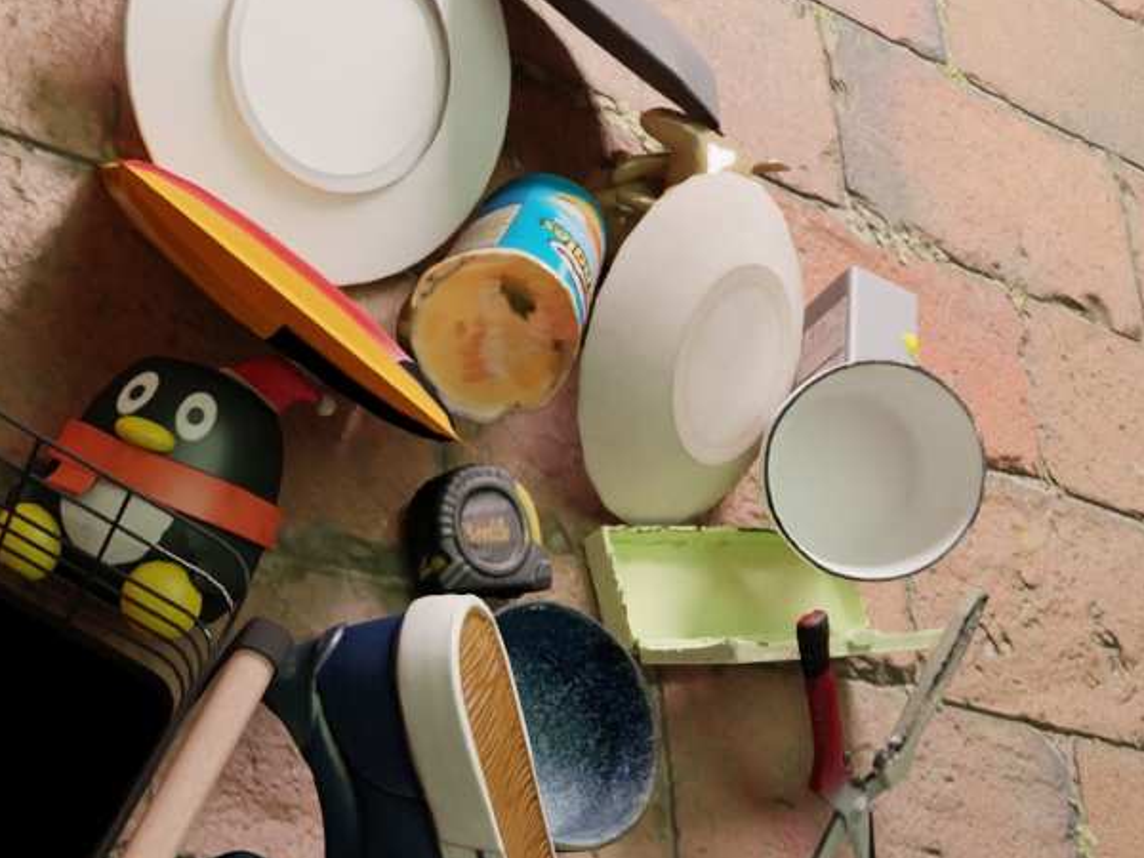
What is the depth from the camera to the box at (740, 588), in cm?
91.5
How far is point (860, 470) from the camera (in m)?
0.89
